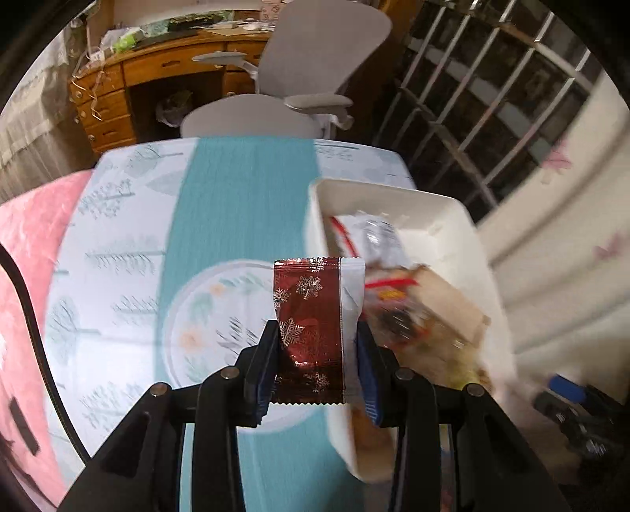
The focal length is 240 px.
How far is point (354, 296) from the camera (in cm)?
10.6
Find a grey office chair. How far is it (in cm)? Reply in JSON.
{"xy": [299, 79], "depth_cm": 67.0}
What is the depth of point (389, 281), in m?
0.281
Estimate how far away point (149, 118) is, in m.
0.985
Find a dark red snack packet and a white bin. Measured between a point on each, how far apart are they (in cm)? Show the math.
Dark red snack packet: pixel (311, 327), depth ≈ 10.1 cm
White bin: pixel (393, 197), depth ≈ 30.8 cm
Difference across the image ≈ 16.3 cm
Depth difference = 30.8 − 10.1 = 20.7 cm
Total distance = √(difference across the image² + depth difference²) = √(16.3² + 20.7²) = 26.3 cm
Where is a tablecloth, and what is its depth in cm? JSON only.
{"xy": [236, 221], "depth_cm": 32.5}
